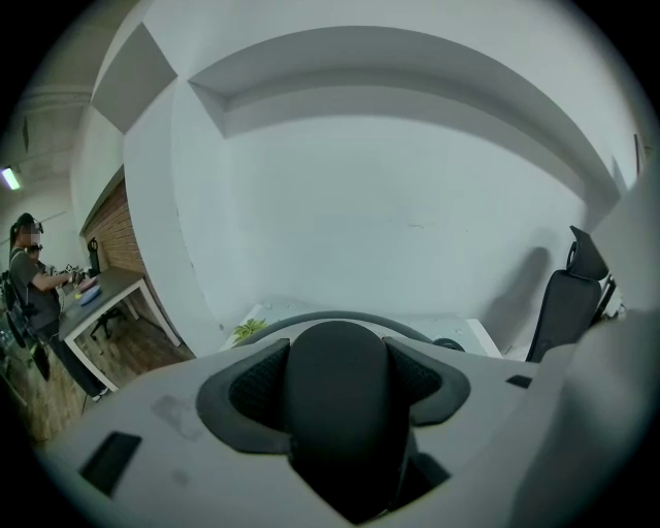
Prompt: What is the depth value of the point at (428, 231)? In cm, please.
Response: 39.9 cm

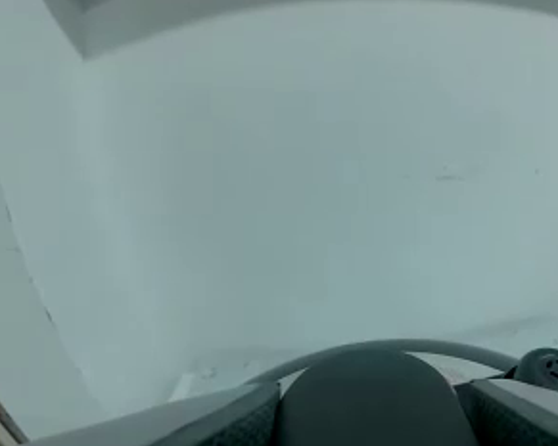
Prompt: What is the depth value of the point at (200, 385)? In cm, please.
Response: 50.7 cm

